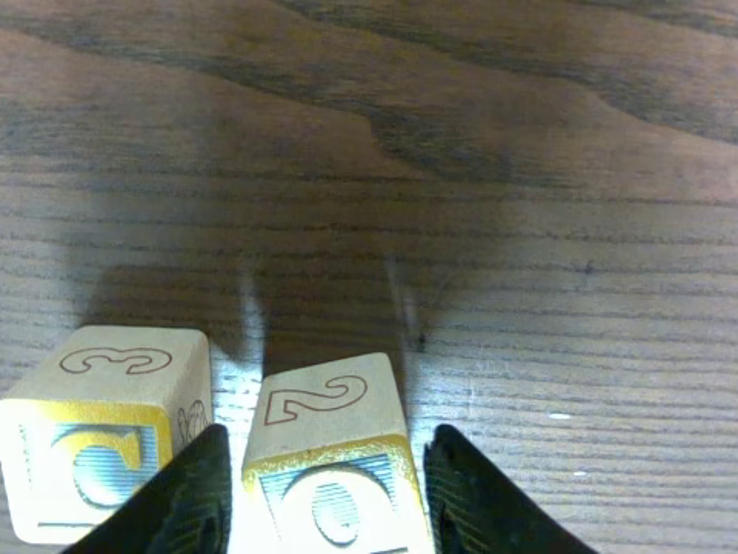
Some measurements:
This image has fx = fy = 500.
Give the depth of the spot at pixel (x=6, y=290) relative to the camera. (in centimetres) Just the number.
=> 10.0
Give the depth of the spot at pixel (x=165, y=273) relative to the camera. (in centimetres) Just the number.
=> 10.2
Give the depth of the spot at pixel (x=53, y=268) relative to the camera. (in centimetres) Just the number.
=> 9.9
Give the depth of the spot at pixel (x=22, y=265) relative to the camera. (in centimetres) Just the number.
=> 9.8
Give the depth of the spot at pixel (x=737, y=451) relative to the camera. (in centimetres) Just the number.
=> 12.7
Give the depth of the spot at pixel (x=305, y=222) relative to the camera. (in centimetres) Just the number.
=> 10.1
